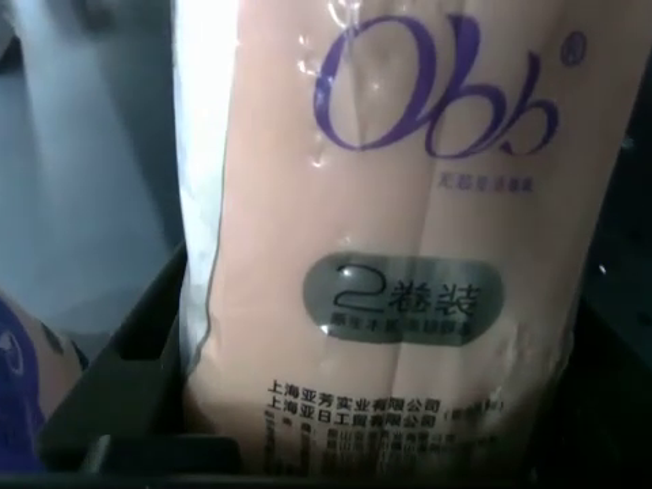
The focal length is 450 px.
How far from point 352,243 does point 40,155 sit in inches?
14.64

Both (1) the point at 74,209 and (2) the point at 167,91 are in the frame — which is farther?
(2) the point at 167,91

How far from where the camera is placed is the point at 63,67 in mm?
425

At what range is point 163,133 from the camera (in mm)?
369

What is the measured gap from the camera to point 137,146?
0.360 meters

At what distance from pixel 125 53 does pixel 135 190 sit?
7.63 inches

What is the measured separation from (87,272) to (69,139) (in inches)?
5.45

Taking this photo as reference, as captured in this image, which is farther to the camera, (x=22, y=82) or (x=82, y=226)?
(x=22, y=82)

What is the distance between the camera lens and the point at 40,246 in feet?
0.980

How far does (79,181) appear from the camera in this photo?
13.19 inches

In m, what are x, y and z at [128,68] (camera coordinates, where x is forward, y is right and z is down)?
(0.427, -0.188, -0.168)

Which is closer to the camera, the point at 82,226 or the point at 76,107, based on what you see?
the point at 82,226

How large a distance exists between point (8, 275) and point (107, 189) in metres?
0.087

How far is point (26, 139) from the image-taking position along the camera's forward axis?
36.0cm

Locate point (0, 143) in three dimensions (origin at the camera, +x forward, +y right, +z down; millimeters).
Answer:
(356, -261, -81)

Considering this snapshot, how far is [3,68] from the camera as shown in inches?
16.43

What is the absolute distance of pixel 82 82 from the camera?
1.346ft

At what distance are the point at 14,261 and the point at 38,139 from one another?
123mm

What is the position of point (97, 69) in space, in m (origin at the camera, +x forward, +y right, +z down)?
(0.424, -0.217, -0.166)

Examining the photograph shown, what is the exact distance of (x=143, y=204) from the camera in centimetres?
32.4

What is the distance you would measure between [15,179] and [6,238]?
0.057 metres
